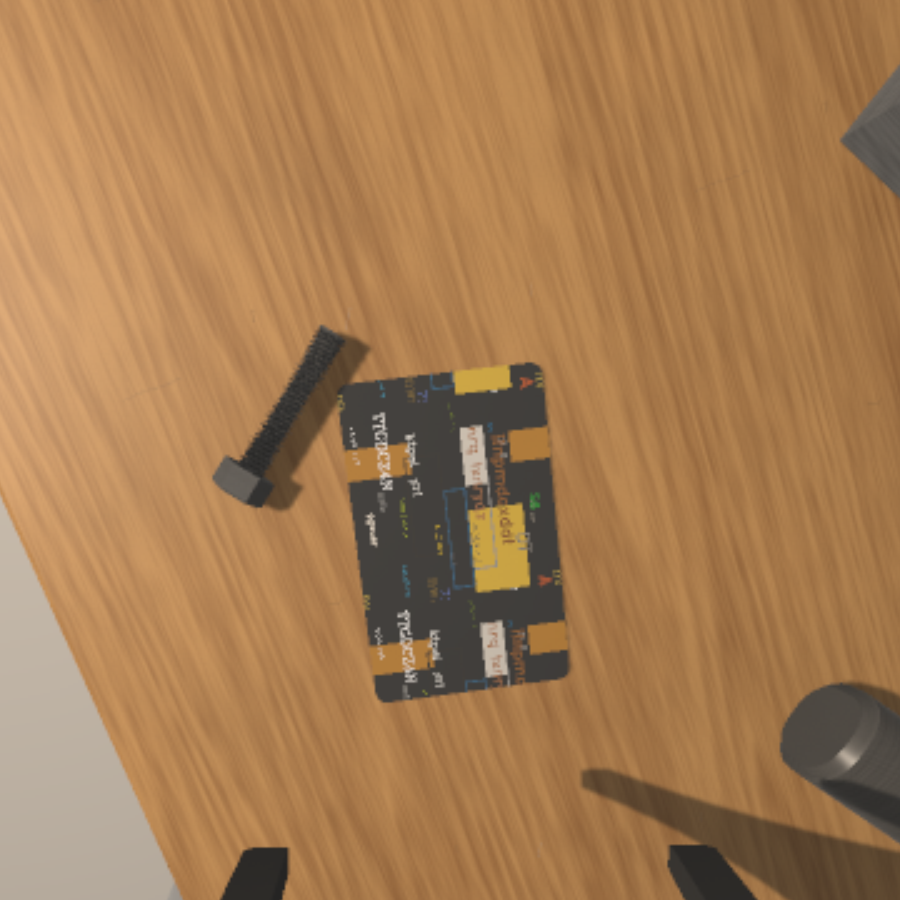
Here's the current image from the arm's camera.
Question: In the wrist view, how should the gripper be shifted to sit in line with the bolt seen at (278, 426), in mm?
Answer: left by 44, then up by 67

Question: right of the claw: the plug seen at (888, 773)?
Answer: Yes.

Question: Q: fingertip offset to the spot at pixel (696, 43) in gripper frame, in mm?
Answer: right by 60, then up by 162, then forward by 103

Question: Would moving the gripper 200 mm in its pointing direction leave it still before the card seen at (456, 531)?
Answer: No.

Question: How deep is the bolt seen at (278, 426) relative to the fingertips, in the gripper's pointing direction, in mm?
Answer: 82

